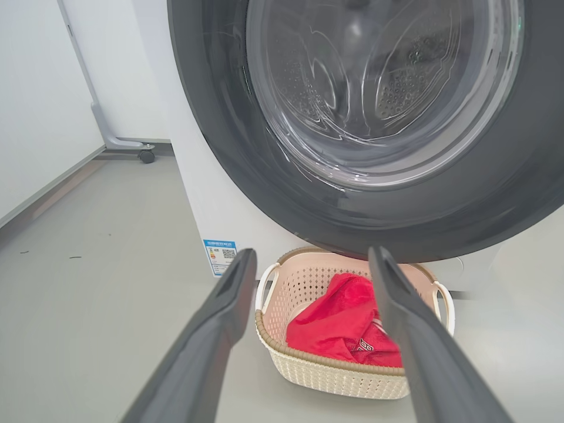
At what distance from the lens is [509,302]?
60.1cm

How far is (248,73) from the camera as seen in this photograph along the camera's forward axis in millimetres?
402

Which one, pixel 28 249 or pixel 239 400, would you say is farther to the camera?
pixel 28 249

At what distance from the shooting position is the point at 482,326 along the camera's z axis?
1.798 feet

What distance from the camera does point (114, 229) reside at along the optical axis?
758 mm

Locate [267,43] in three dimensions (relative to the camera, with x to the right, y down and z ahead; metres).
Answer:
(-0.018, -0.222, 0.389)

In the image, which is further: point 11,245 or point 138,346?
point 11,245

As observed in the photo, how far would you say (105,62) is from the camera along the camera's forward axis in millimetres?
937

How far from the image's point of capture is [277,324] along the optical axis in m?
0.46

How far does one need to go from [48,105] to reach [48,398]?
80.5 cm

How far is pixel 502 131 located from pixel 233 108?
1.160ft

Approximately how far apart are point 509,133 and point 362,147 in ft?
0.63

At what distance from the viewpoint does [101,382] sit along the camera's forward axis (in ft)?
1.45

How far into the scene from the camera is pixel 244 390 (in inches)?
17.32

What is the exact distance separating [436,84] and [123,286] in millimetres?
665

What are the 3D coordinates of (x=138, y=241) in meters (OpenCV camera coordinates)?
(-0.344, 0.075, 0.722)

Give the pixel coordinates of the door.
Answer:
(547, 177)

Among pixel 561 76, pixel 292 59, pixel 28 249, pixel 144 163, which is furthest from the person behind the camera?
pixel 144 163
